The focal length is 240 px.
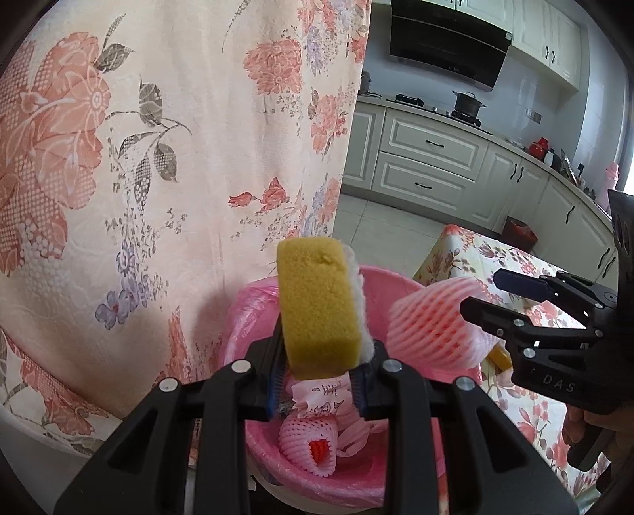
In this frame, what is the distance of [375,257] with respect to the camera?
4.416ft

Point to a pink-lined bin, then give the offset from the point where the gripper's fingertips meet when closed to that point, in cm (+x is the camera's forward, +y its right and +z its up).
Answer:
(400, 284), offset (13.7, 9.7, 0.8)

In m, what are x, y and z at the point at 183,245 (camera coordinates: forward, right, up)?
(0.180, -0.108, 0.012)

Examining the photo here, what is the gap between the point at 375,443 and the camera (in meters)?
0.238

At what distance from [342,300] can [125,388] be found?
140 mm

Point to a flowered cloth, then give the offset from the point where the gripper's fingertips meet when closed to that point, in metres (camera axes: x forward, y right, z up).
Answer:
(159, 159), offset (-0.001, -0.105, 0.103)

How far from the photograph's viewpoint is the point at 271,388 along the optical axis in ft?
0.233

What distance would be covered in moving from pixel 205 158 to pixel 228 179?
0.039 m

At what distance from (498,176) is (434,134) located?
0.554 meters

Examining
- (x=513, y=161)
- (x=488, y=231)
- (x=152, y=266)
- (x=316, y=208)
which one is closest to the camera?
(x=152, y=266)

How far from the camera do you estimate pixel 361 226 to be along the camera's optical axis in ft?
5.106

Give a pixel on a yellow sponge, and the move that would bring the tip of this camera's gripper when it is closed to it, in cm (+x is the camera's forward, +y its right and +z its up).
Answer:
[317,309], offset (-5.3, 0.1, 1.9)

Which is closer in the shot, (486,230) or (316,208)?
(316,208)

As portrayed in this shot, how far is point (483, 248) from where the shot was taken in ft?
1.491

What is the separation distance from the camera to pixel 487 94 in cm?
127.5

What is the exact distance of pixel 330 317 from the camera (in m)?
0.076

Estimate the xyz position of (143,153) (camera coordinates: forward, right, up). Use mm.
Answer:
(113, -107, 67)

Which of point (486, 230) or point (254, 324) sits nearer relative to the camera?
point (254, 324)

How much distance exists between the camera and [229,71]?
0.488 feet

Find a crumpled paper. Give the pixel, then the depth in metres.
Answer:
(317, 397), 0.234 metres

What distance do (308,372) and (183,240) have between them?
155 mm

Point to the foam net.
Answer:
(432, 328)
